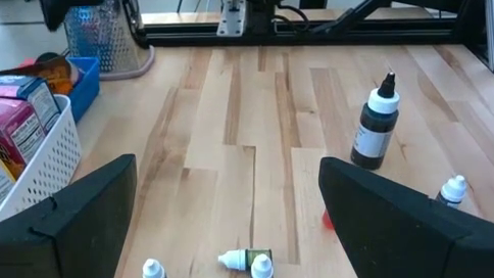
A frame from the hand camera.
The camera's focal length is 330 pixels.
In camera depth, does carrying the blue bin located at (84, 93) to the small bottle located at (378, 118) take it farther from the lens or closer to the lens? Answer: closer
Consider the blue bin located at (84, 93). Is the small bottle to its right or its left in the image? Answer: right
So in this shot, is the label right or left of the blue bin located at (84, 93)? Answer: right
As seen in the frame, should the label be carried up or down to reach the blue bin located at (84, 93)? Answer: up
